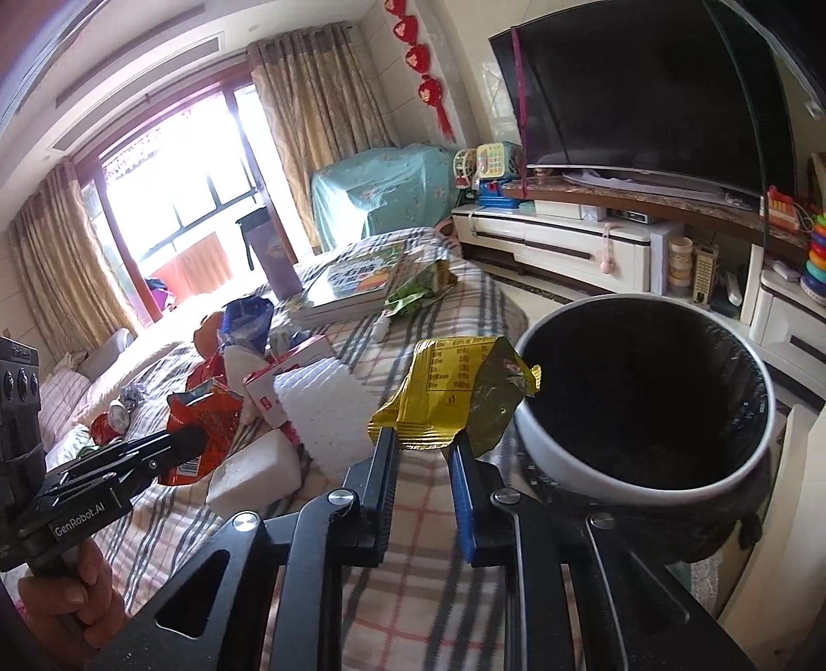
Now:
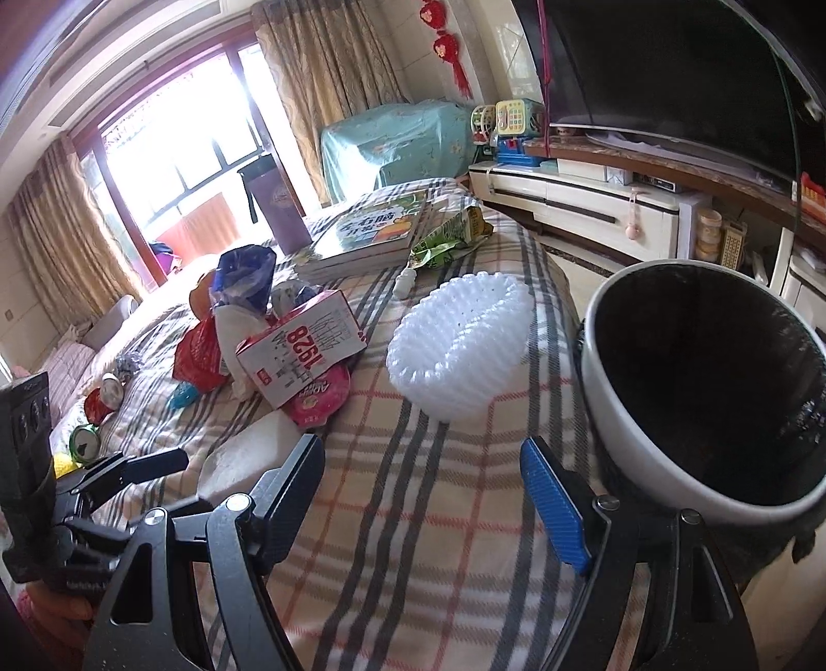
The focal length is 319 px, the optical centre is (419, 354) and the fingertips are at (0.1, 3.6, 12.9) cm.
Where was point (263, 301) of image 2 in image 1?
[262, 343]
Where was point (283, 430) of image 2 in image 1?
[281, 444]
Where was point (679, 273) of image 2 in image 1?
[614, 306]
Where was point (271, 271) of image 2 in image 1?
[270, 318]
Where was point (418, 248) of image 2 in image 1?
[393, 298]
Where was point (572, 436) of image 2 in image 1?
[499, 441]
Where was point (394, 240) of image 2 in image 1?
[373, 290]
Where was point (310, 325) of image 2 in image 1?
[302, 363]
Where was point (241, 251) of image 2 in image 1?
[245, 300]
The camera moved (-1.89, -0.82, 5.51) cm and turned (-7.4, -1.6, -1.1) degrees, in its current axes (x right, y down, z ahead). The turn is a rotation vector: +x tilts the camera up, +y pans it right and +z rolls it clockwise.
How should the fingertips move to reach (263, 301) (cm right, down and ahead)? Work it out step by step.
Same point in image 1: (262, 343)
Lens distortion: too large to triangulate
Depth by eye ≈ 24.8 cm
Right of the camera ≈ -13.5 cm
Down from the camera ≈ -4.6 cm
Offset = (right, down, depth) - fingertips = (-13.5, -4.6, 24.8) - (0.1, 3.6, 12.9) = (-13.6, -8.2, 11.9) cm
If I closed now, would that point be between the fingertips? no
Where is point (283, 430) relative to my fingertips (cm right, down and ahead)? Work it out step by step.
Same point in image 1: (281, 444)
Lens distortion: too large to triangulate
Depth by eye ≈ 16.9 cm
Right of the camera ≈ -7.9 cm
Down from the camera ≈ 4.4 cm
Offset = (right, down, depth) - fingertips = (-7.9, 4.4, 16.9) - (0.1, 3.6, 12.9) = (-8.0, 0.8, 4.0) cm
If I closed now, would that point be between the fingertips? no
